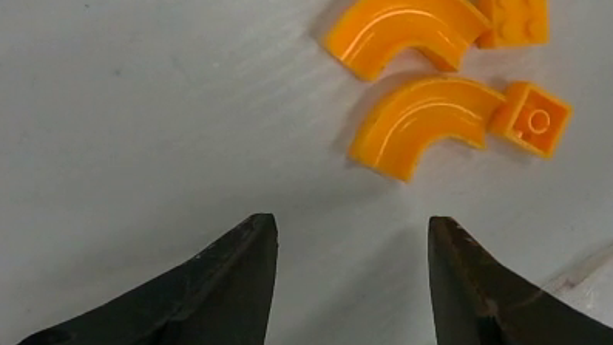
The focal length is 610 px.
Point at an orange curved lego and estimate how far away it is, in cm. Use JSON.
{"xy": [422, 16], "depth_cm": 15.3}
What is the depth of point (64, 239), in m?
0.14
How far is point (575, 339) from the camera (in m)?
0.07
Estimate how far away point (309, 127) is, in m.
0.15
